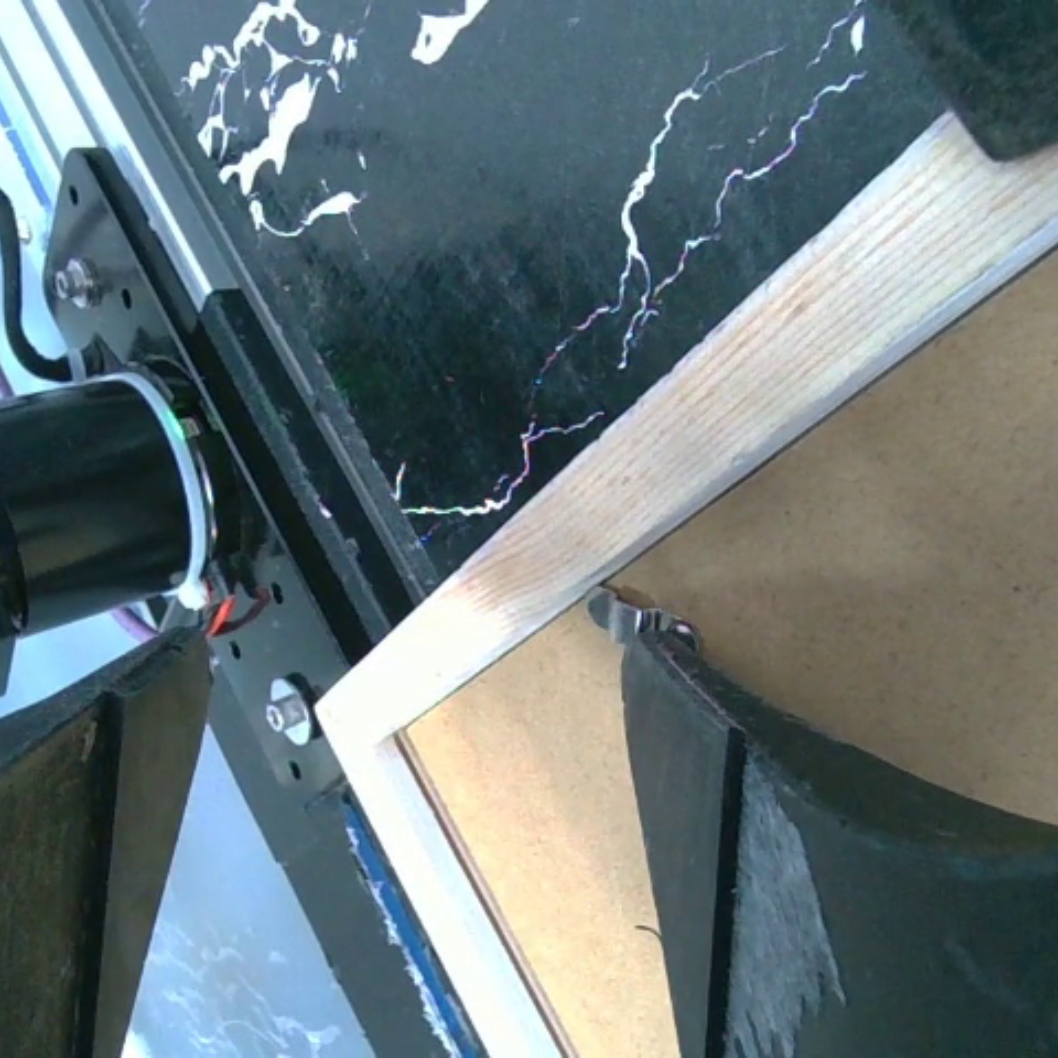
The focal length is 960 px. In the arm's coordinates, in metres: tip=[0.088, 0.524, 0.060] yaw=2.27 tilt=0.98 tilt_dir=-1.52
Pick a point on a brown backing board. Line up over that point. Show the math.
Brown backing board: pixel (1045, 574)
Spot straight below the gripper: (515, 612)
Gap right in the picture ≈ 0.075 m
Gap up in the picture ≈ 0.027 m
Picture right, in the arm's axes = (cos(yaw), sin(yaw)) = (cos(2.27), sin(2.27)) = (-0.644, 0.765)
Picture up, in the arm's axes = (-sin(yaw), cos(yaw)) = (-0.765, -0.644)
Move = gap right × picture right + gap up × picture up = 0.075 × (-0.644, 0.765) + 0.027 × (-0.765, -0.644) = (-0.069, 0.040) m
Target = tip + move = (0.088, 0.524) + (-0.069, 0.040) = (0.019, 0.564) m
Distance to move = √((-0.069)² + 0.040²) = 0.080 m
Lined up before moving (within 0.02 m)? 0.080 ≥ 0.02, so no
